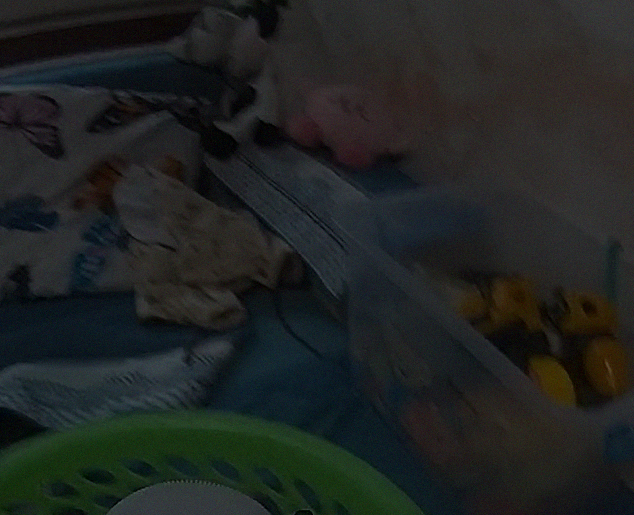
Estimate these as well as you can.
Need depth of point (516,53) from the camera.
Roughly 32.2 in.
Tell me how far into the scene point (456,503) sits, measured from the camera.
Somewhere near 25.5 in.
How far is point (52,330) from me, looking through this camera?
It's 35.9 in away.
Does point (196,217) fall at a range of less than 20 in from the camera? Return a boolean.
False
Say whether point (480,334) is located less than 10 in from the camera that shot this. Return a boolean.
False
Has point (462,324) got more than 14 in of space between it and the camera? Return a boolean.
True
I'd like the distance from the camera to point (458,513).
I'd estimate 25.4 in.
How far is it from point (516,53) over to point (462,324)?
I'd say 18.8 in.
